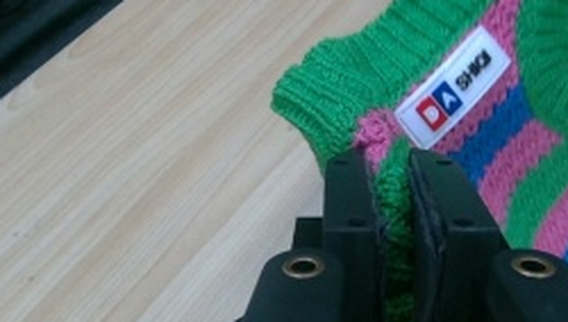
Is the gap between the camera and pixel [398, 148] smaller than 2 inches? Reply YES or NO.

NO

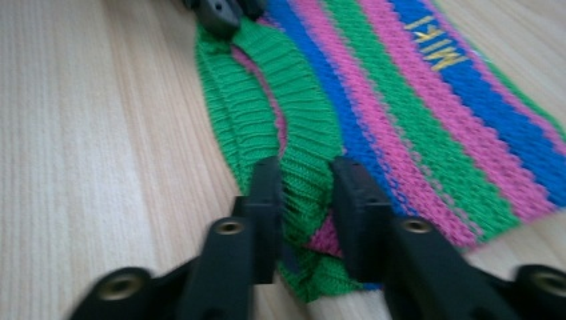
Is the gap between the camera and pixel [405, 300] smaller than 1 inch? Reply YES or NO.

NO

